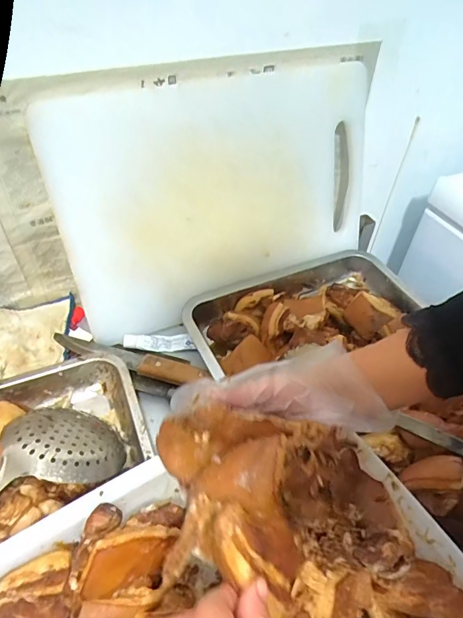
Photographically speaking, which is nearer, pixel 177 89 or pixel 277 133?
pixel 177 89

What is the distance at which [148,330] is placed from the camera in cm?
63.1

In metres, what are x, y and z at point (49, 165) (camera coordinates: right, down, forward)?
(-0.213, -0.168, 0.496)

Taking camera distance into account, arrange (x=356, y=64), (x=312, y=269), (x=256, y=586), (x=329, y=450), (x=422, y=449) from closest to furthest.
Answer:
(x=256, y=586)
(x=329, y=450)
(x=422, y=449)
(x=356, y=64)
(x=312, y=269)

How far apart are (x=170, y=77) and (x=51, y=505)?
1.586ft

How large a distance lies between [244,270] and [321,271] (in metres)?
0.140

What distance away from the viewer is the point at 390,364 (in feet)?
1.094

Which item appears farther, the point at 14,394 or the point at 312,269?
the point at 312,269

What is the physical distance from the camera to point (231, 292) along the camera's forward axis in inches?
25.60

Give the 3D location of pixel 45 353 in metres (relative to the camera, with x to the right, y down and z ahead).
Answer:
(-0.258, 0.062, 0.587)

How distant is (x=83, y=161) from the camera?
0.510 meters

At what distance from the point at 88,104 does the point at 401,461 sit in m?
0.521

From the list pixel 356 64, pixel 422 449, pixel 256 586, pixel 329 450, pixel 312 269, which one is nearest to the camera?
pixel 256 586

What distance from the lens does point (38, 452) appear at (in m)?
0.415

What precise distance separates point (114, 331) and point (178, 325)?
0.312 feet

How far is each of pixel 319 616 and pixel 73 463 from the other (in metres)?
0.259

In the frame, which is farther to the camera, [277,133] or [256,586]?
[277,133]

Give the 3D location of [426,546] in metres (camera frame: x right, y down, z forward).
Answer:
(0.150, 0.183, 0.326)

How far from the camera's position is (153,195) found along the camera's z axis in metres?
0.566

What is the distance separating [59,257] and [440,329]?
49.8cm

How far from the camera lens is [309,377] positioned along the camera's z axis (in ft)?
1.108

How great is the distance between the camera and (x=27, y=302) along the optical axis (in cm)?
62.8

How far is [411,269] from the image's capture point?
85.6 centimetres
